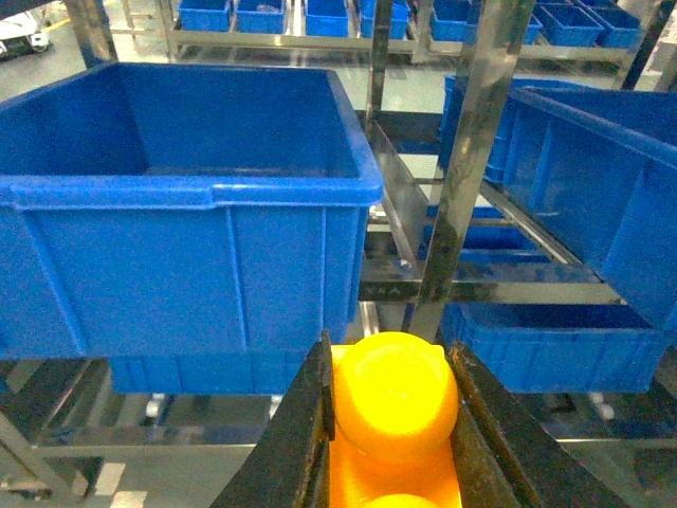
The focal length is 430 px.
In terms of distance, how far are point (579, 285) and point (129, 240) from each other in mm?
482

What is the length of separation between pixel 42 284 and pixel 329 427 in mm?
321

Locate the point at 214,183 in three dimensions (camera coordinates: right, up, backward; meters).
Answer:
(-0.086, 0.052, -0.274)

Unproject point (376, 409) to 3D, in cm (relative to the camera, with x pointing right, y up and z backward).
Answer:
(0.5, -2.8, -8.4)

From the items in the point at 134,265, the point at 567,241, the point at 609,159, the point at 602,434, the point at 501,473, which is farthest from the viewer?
the point at 602,434

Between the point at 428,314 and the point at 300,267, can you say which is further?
the point at 428,314

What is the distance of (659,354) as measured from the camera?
32.74 inches

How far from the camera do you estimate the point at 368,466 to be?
0.287ft

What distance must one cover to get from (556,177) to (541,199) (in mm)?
54

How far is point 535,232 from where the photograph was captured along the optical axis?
0.686 m

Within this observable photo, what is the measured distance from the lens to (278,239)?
1.019ft

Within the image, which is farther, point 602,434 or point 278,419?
point 602,434

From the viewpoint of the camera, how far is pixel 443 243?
0.478m

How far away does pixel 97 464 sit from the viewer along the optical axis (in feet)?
3.234

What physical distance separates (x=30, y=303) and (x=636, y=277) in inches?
22.85

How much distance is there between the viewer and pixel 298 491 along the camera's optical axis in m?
0.062

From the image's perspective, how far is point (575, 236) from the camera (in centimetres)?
58.3
